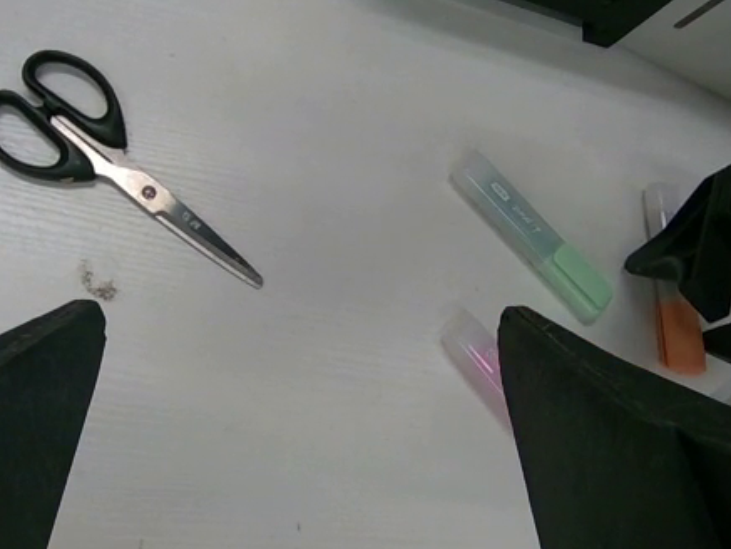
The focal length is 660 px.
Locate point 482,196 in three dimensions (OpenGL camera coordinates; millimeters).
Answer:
(65, 44, -367)

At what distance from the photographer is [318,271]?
33.8cm

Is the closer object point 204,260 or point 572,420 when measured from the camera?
point 572,420

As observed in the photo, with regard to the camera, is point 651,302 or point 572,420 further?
point 651,302

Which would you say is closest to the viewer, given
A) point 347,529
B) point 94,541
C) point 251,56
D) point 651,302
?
point 94,541

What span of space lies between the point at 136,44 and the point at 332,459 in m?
0.233

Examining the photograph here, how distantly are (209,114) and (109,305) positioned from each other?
0.111m

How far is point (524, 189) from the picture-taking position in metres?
0.391

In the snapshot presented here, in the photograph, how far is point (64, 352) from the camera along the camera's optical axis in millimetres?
126

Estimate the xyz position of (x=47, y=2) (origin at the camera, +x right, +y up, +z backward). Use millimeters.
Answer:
(-162, 139, -315)

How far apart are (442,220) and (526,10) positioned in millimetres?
160

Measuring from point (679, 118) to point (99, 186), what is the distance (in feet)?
1.217

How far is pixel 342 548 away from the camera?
12.46 inches

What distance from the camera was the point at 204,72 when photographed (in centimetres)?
33.7

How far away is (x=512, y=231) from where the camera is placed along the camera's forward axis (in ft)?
1.218

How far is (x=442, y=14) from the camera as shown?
1.301ft

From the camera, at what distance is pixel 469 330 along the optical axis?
35.6 centimetres

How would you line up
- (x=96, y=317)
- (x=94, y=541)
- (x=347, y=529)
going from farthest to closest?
(x=347, y=529) > (x=94, y=541) > (x=96, y=317)

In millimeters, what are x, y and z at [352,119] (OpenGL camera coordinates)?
(-8, 86, -362)

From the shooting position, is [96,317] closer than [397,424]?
Yes

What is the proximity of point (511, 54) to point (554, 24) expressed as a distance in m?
0.044

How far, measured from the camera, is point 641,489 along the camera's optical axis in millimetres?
88

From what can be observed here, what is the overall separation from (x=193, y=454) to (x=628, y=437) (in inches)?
9.72
